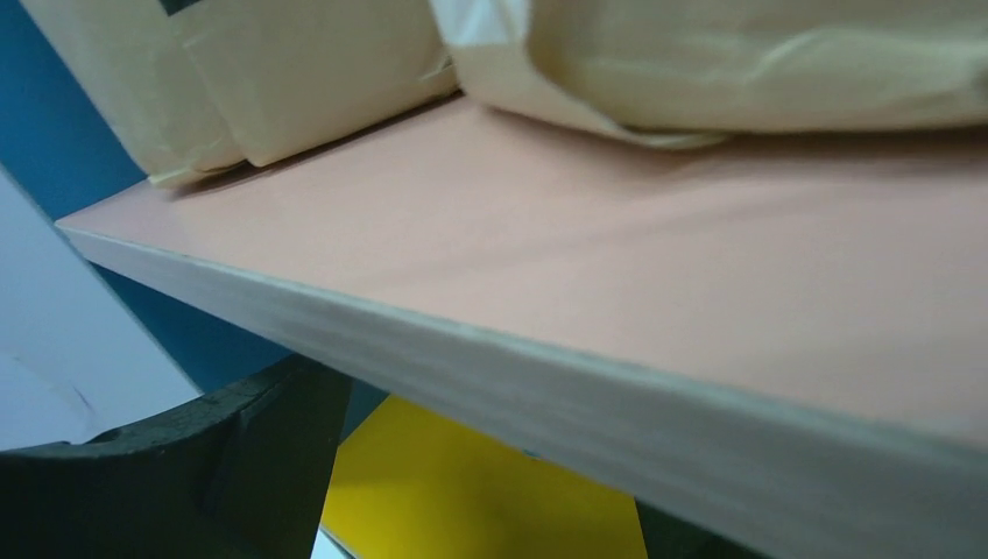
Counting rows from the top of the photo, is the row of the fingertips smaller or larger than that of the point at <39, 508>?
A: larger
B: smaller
B: smaller
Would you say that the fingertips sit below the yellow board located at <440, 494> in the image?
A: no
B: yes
A: no
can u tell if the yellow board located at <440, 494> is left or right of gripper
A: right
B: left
B: left
